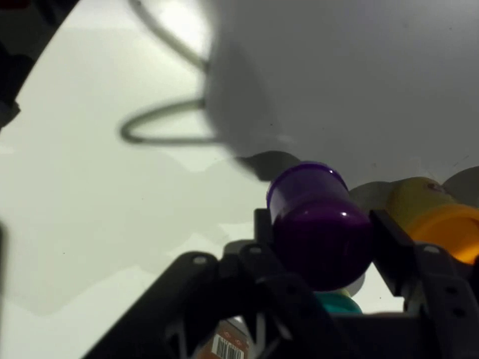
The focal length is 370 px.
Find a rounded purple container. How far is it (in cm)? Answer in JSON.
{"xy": [323, 228], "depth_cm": 15.1}
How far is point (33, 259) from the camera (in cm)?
27.7
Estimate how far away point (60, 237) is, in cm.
26.8
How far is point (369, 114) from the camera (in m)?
0.22
